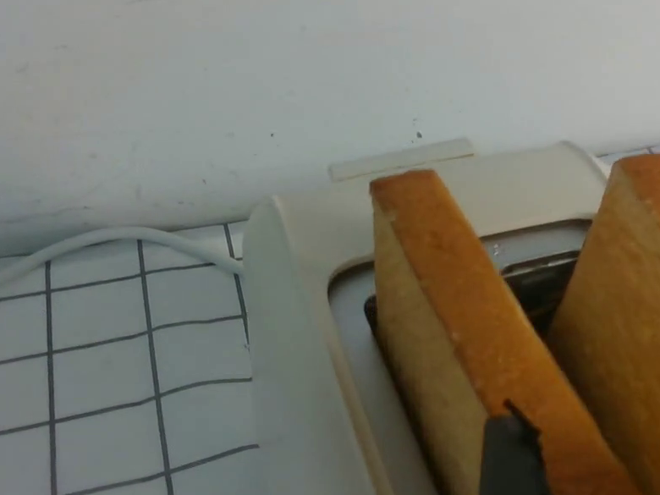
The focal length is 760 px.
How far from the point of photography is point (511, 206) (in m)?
0.245

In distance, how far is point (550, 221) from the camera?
0.789 ft

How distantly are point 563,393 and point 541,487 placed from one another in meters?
0.047

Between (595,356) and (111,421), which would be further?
(111,421)

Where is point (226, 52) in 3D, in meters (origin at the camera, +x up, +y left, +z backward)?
(0.095, 0.050, -0.385)

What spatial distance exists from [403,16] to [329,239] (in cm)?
20.4

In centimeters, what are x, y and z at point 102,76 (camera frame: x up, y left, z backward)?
(8.1, 10.8, -37.9)

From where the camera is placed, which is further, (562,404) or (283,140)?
(283,140)

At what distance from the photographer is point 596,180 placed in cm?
25.0

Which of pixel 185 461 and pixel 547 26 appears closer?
pixel 185 461

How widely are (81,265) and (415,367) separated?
12.20 inches

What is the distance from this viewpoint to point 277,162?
1.469ft

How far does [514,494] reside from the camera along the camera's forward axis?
90 millimetres

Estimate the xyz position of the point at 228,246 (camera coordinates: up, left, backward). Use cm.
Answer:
(0.0, 5.9, -45.3)

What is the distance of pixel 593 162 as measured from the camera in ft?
0.842

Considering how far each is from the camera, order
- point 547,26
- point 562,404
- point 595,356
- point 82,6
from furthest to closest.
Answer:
point 547,26 → point 82,6 → point 595,356 → point 562,404

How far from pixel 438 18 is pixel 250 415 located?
224 millimetres

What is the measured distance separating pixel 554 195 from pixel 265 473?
0.632ft

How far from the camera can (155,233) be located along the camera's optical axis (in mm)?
450

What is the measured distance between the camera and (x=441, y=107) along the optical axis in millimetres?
447

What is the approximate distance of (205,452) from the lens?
0.362m

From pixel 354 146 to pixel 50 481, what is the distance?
238 millimetres

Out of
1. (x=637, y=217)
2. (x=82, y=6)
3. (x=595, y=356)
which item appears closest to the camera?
(x=637, y=217)
